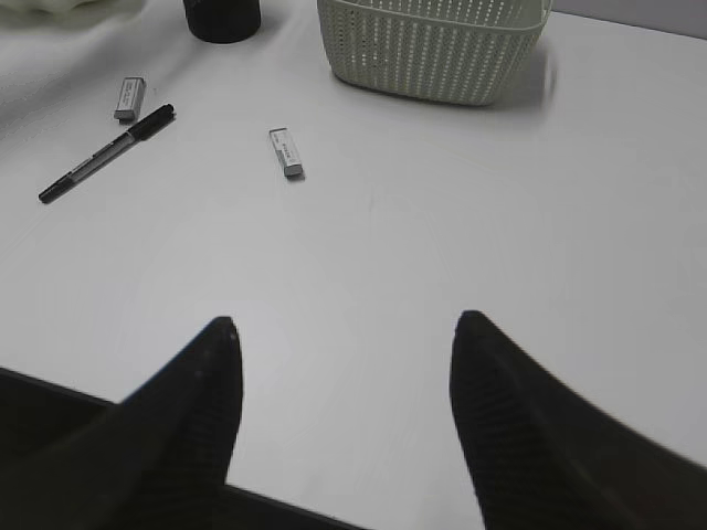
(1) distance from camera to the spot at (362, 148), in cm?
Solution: Maybe 48.2 cm.
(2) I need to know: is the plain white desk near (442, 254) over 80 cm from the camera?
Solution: no
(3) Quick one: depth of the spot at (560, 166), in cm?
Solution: 47.9 cm, roughly.
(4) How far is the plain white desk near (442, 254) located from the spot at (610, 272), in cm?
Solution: ~12.7 cm
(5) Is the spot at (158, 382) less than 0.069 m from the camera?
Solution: no
